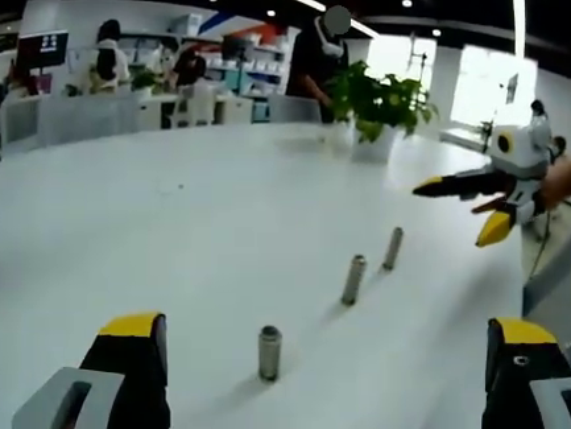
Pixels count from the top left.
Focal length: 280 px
1. Tell me whether the point at [485, 79] is closer to the camera than the point at [193, 239]. (Y/N)
N
2. How far is the point at [139, 275] from me, looking through this camera? (in m) Leave out the unit.
0.284
3. How far into the scene is the point at [358, 140], counting from the camera? (in m) Leave out the unit.
0.864
4. Where along the depth axis is the point at [239, 165], counting from the camera? (in m) Leave out the unit.
0.677
5. Work out how far the point at [139, 275] is from the point at [239, 165]. (in m) Leave out the unit.
0.440
6. Give me the depth of the point at [540, 225]. (in m) Leave out the unit.
2.191
7. I want to know how far the point at [193, 239] is from the point at [214, 322]. (in m) Leave out the unit.
0.151
8. Say the depth of the point at [214, 322]. (in m) Leave out the unit.
0.243
